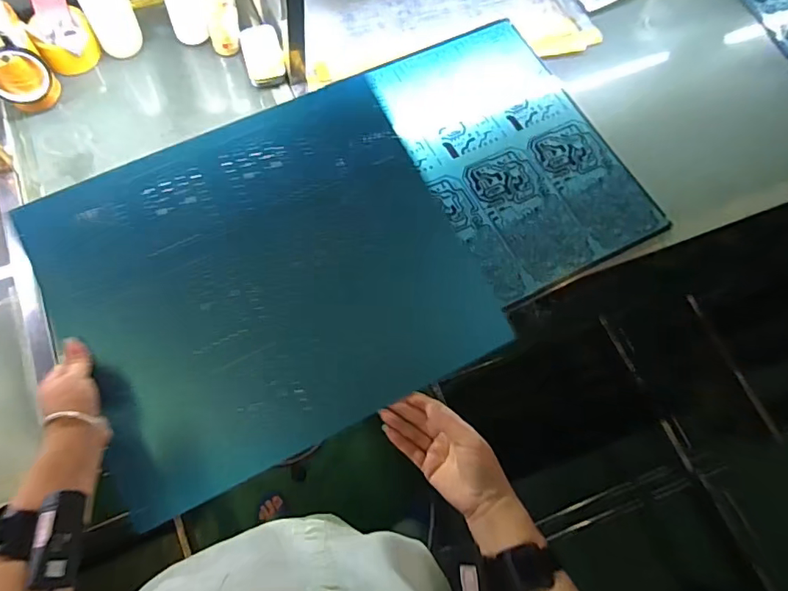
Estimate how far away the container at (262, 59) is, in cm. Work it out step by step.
Edge pixels: (255, 25), (271, 86)
Actual size ~ 10.9 cm
Size in pixels = sqrt((271 - 255)**2 + (86 - 25)**2) = 63 px
Focal length ~ 480 px
Distance from the camera = focal length * actual size / size in pixels = 480 * 10.9 / 63 = 83.0 cm
